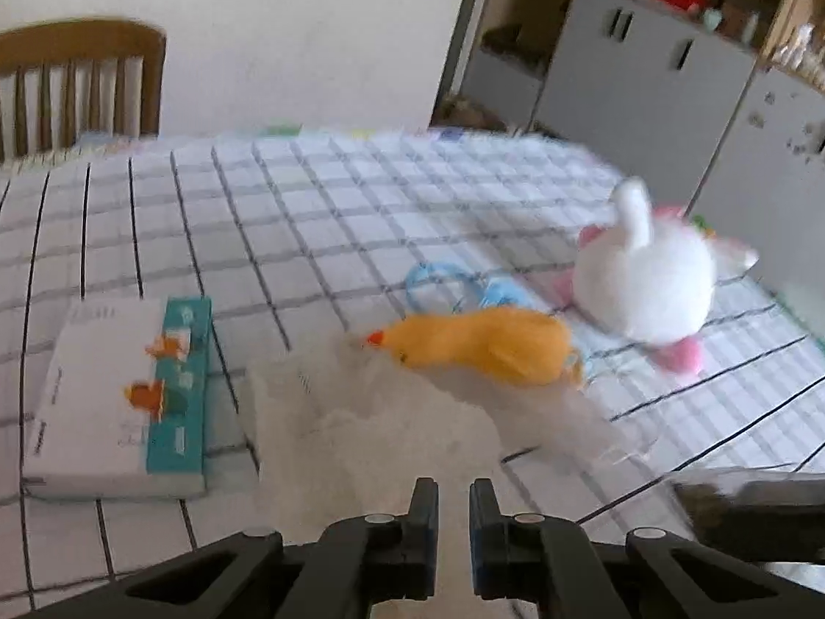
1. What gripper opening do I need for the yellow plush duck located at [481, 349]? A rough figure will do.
Approx. 3 cm.
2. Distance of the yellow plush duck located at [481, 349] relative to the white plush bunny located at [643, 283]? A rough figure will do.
Approx. 13 cm.
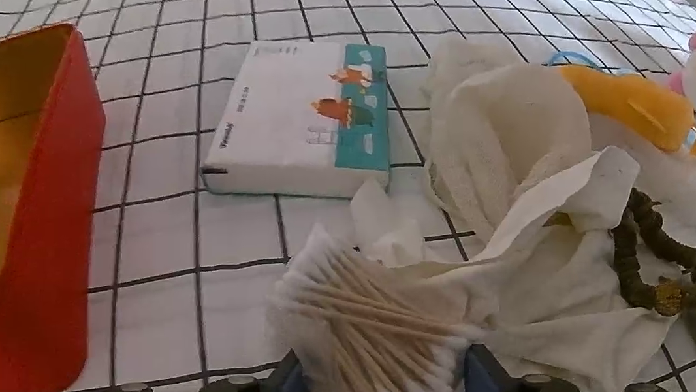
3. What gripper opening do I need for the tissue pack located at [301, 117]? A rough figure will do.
Approx. 8 cm.
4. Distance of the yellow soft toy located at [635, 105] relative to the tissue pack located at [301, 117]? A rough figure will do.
Approx. 19 cm.
